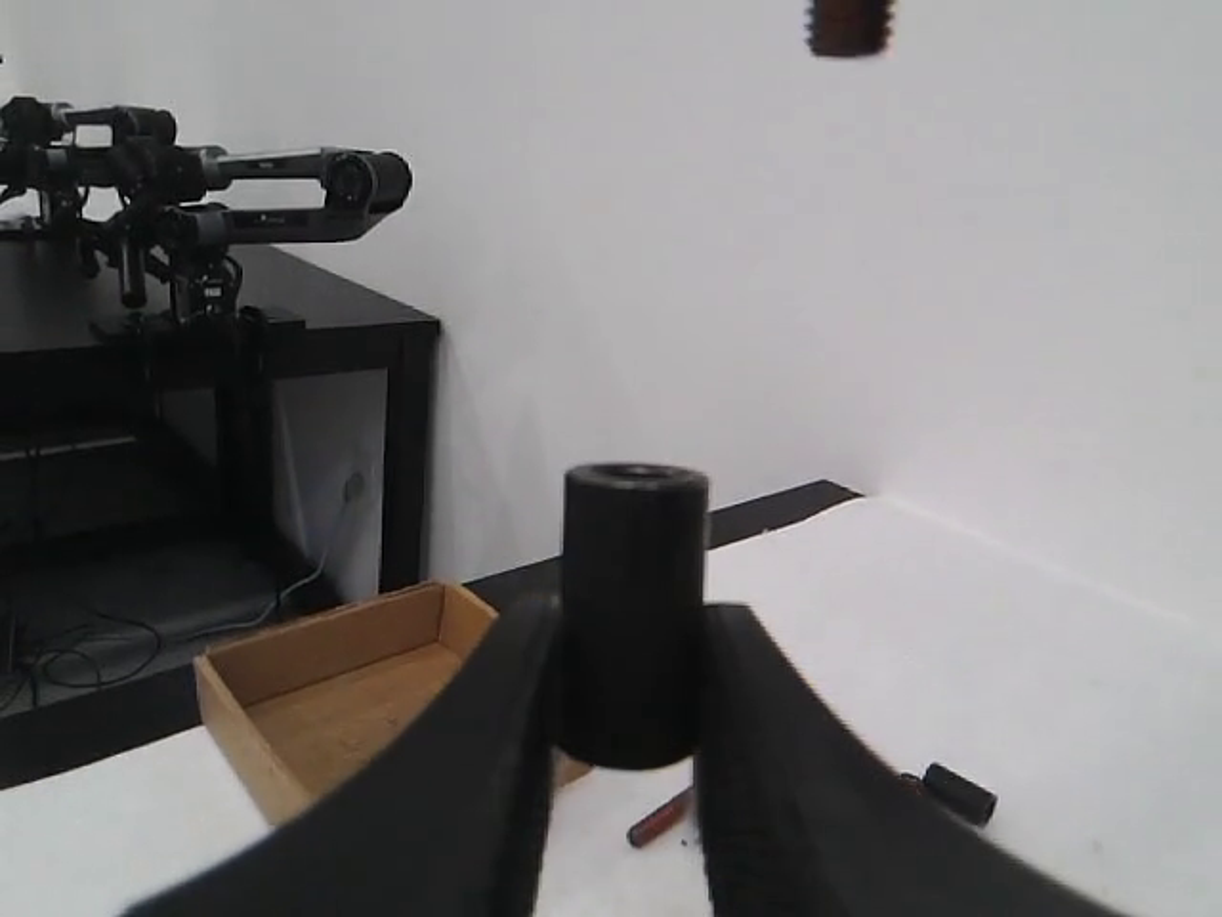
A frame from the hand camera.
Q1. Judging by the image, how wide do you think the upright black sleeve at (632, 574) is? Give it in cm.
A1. 1.7 cm wide.

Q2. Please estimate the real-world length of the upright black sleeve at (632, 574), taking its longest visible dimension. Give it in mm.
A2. I'd guess 35 mm.

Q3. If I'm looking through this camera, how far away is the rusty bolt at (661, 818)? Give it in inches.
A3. That's 18.0 in.

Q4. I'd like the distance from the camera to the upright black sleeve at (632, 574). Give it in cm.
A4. The camera is 10.7 cm from the upright black sleeve at (632, 574).

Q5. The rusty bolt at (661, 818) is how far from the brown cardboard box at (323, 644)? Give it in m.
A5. My estimate is 0.217 m.

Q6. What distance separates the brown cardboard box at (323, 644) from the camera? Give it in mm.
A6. 542 mm or so.

